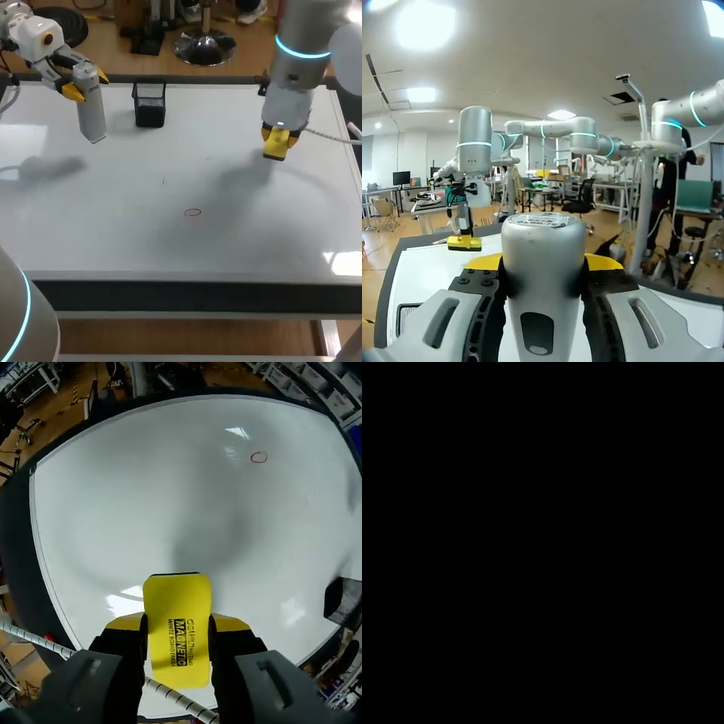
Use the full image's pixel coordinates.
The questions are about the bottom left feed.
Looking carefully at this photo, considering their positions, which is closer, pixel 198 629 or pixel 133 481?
pixel 198 629

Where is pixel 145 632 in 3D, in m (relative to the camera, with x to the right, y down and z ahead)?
(-0.022, 0.055, 0.085)

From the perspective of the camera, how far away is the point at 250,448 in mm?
199

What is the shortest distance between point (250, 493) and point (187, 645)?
19.6 cm

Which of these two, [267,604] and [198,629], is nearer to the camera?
[198,629]

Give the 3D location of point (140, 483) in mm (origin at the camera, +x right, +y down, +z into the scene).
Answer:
(-52, -77, 191)

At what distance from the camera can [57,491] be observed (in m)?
0.185

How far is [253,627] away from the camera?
19.5 cm

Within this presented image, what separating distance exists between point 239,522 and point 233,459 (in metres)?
0.094

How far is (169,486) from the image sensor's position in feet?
0.633

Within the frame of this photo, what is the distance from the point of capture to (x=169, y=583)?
99 mm

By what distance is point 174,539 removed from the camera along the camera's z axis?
19.2 cm

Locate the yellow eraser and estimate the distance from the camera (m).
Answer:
(177, 626), 0.094 m

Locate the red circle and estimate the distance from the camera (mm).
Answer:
(259, 458), 199 mm

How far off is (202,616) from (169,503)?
5.51 inches

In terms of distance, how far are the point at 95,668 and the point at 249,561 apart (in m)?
0.200

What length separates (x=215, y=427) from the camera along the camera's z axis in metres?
0.198

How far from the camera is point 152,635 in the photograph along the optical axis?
0.093 meters
